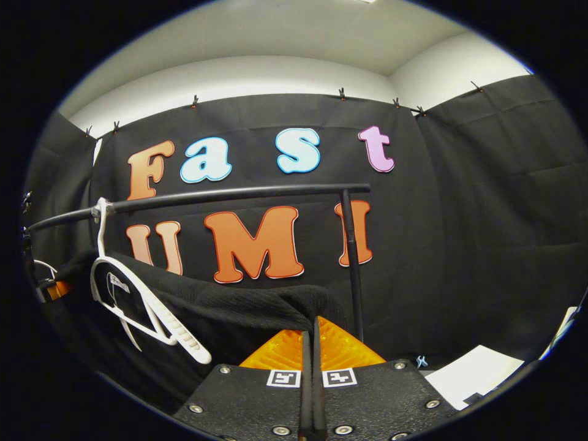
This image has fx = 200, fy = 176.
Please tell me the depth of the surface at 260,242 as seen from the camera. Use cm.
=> 76.3 centimetres from the camera.
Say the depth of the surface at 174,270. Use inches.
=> It's 28.0 inches away.
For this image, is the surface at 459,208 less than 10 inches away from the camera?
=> No
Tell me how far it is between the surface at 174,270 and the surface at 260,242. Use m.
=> I get 0.418 metres.
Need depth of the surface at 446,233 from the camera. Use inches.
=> 34.2 inches or so.
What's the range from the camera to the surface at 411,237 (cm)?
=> That's 86.8 centimetres.
